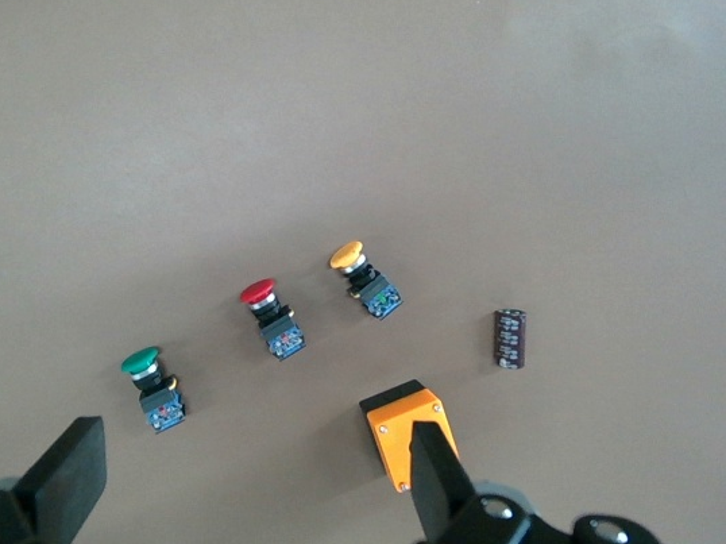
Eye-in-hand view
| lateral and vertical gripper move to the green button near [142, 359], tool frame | 13.9 centimeters to the left, then 9.4 centimeters down |
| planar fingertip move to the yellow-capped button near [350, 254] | 6.8 centimeters to the right, then 0.6 centimeters up |
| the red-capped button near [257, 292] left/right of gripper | left |
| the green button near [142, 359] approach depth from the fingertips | 34.2 centimeters |
